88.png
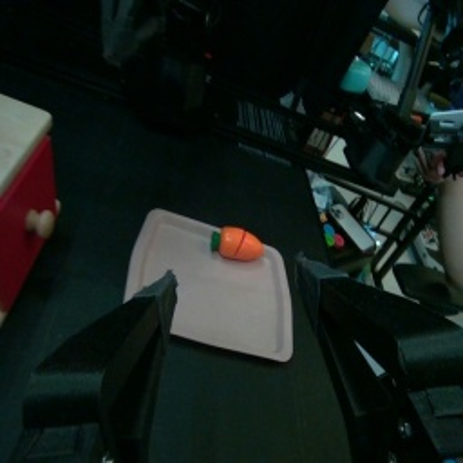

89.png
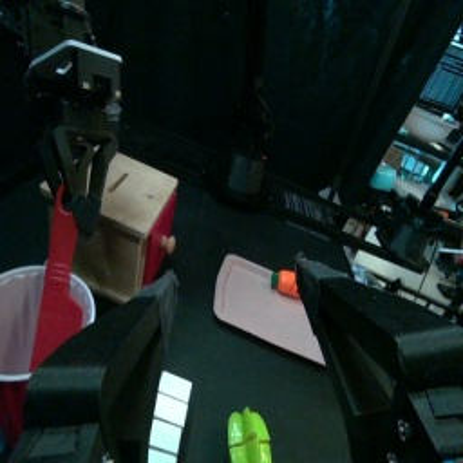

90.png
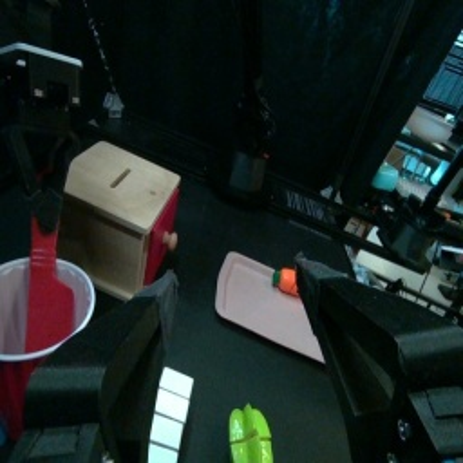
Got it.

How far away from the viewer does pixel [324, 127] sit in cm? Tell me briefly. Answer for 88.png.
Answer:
The depth is 86.9 cm.
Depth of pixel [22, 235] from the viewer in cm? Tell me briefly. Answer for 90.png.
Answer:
It's 45.4 cm away.
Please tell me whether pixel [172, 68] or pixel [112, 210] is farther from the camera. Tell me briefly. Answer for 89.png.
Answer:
pixel [172, 68]
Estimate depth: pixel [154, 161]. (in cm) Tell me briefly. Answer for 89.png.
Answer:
It's roughly 81.6 cm from the lens.
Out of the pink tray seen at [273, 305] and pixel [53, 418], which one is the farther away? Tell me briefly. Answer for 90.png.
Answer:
Farther: the pink tray seen at [273, 305]
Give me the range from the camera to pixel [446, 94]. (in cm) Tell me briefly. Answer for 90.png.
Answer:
I'd say 119.3 cm.
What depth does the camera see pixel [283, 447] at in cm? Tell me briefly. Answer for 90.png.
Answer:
The depth is 36.0 cm.
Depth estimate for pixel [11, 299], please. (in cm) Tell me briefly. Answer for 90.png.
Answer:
I'd say 28.1 cm.
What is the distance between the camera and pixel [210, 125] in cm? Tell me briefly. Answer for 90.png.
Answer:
It's about 100.5 cm away.
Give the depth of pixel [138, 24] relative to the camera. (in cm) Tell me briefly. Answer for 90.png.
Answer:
Close to 89.0 cm.
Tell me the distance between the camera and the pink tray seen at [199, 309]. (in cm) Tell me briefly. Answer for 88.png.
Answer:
Somewhere near 38.4 cm.
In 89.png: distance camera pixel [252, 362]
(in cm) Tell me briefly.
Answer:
Depth: 43.6 cm.
